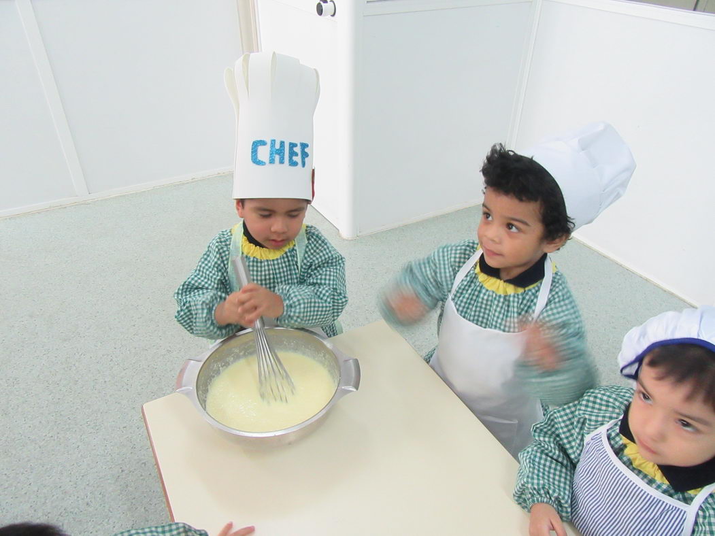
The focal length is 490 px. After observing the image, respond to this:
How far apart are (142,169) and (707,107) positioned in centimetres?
227

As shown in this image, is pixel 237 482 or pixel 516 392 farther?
pixel 516 392

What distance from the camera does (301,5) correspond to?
5.85 feet

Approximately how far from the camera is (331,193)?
2.05m

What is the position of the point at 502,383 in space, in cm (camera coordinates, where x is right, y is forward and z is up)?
(25, 85, -20)

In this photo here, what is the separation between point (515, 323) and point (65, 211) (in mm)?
2117

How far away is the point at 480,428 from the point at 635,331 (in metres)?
0.24

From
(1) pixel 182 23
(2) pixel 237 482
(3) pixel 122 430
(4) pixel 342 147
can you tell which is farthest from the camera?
(1) pixel 182 23

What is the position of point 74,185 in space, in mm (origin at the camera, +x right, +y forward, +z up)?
(-1277, 2213, 373)

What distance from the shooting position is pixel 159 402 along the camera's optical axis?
0.72 metres

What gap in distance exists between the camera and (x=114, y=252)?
6.28 feet

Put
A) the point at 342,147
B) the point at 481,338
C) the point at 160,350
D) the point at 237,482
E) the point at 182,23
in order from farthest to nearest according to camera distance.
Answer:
the point at 182,23, the point at 342,147, the point at 160,350, the point at 481,338, the point at 237,482

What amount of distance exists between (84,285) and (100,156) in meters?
0.77

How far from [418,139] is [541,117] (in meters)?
0.55

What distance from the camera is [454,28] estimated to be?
5.78 feet

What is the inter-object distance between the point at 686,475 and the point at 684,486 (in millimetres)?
11

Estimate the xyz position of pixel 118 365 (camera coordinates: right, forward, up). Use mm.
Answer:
(-696, 1429, -284)

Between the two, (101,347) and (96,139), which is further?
(96,139)

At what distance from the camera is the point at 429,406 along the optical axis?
720 mm

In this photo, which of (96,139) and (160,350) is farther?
(96,139)

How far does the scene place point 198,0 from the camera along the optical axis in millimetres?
2172

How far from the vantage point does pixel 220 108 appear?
94.7 inches

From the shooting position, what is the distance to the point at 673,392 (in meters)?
0.51
